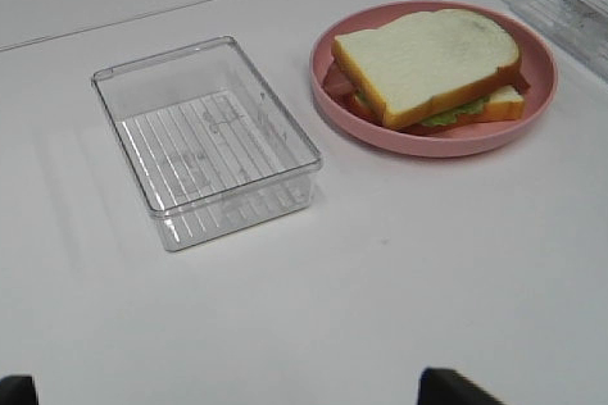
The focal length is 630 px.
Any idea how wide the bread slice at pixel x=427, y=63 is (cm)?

13.9 cm

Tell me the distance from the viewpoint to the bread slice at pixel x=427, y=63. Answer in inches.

20.8 in

